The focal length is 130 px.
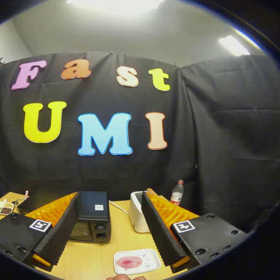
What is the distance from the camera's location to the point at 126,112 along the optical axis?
0.84m

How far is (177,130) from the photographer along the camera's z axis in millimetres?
964

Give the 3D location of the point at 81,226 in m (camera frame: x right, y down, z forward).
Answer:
(-0.166, 0.315, 0.268)

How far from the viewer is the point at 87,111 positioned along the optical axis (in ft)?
2.42

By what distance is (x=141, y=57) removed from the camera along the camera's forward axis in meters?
0.94

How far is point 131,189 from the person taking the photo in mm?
823

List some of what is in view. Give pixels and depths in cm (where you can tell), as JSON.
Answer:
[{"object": "white toaster", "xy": [137, 217], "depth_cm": 41.1}, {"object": "wooden table", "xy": [99, 256]}, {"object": "black toaster oven", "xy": [92, 217], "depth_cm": 30.4}, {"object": "red label", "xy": [176, 193], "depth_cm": 64.5}, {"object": "white square plate", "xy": [152, 257]}]

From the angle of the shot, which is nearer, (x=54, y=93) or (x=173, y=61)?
(x=54, y=93)

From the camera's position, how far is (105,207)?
1.270ft

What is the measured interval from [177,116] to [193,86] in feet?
1.27

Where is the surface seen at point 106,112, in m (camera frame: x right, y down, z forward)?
(-0.216, -0.212, 0.786)

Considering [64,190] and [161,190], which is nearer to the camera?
[64,190]

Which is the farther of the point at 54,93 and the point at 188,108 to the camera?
the point at 188,108

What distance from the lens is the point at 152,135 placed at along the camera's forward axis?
0.90 meters

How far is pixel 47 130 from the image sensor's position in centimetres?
62.9

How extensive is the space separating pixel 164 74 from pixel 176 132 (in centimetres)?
61.8

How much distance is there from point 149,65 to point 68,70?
70.2cm

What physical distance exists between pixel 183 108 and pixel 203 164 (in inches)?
20.92
